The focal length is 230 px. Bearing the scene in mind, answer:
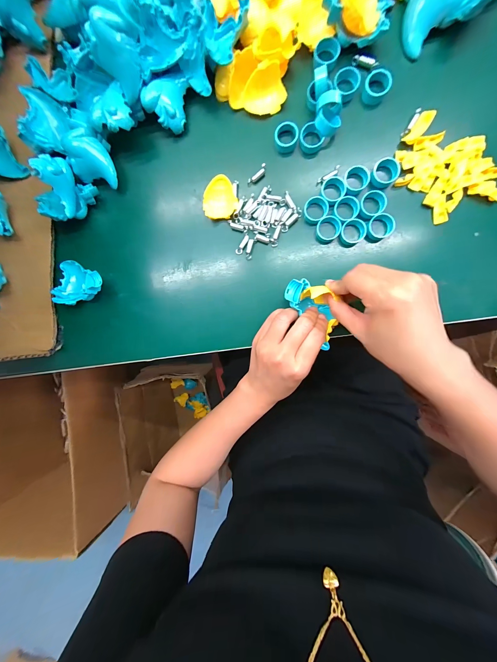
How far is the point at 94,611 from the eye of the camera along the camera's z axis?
196 mm

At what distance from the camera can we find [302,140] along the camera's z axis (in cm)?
25.2

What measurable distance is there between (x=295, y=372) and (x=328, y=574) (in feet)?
0.482

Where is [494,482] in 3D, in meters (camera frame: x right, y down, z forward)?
(0.249, 0.153, 0.234)

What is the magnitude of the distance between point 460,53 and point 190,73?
0.297m

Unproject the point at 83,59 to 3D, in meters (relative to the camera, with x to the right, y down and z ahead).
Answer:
(-0.182, -0.300, 0.256)

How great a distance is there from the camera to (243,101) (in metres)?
0.258

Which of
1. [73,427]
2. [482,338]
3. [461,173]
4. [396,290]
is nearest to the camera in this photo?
[396,290]

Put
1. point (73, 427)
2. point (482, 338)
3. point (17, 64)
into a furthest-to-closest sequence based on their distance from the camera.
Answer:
point (73, 427)
point (482, 338)
point (17, 64)

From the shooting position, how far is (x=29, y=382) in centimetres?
89.1

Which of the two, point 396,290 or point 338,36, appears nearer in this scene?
point 396,290

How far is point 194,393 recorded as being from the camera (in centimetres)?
100.0

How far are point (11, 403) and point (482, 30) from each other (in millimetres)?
1373

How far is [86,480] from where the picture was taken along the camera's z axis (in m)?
0.676

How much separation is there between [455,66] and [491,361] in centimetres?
39.7

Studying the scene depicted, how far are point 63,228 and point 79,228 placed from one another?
0.061ft

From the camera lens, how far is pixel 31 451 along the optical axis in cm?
89.1

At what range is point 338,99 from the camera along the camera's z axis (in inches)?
9.35

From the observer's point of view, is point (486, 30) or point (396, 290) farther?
point (486, 30)

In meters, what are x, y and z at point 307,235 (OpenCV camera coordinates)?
(0.070, -0.113, 0.273)

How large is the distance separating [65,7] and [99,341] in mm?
390

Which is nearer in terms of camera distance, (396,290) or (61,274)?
(396,290)

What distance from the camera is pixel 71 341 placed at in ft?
1.064
